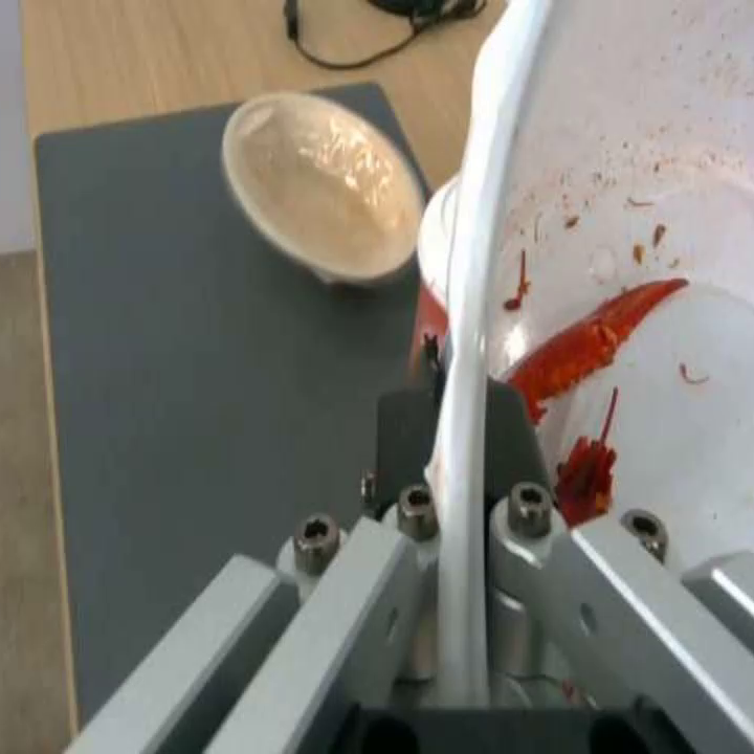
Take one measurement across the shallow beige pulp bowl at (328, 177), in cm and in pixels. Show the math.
Physical size ≈ 15.1 cm
Opposite edges: (277, 246), (368, 124)
Size in pixels = sqrt((368 - 277)^2 + (246 - 124)^2) = 152 px
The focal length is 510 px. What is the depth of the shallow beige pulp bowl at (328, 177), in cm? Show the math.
Depth = focal length * physical size / size in pixels = 510 * 15.1 / 152 = 50.7 cm
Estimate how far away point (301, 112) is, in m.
0.522
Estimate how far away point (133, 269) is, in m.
0.483
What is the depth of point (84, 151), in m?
0.538
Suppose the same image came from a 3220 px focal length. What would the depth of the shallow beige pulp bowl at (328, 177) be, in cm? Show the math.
Depth = focal length * physical size / size in pixels = 3220 * 15.1 / 152 = 319.9 cm
